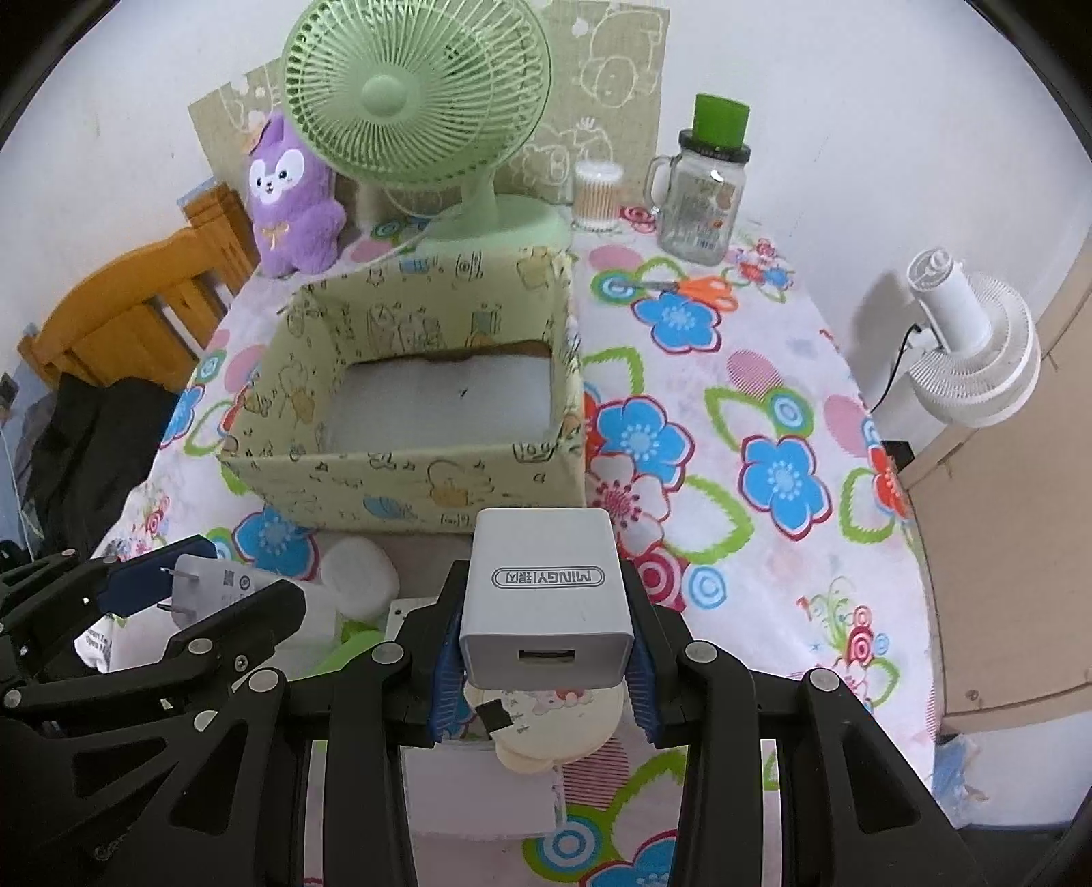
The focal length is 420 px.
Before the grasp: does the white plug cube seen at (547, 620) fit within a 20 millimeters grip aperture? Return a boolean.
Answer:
false
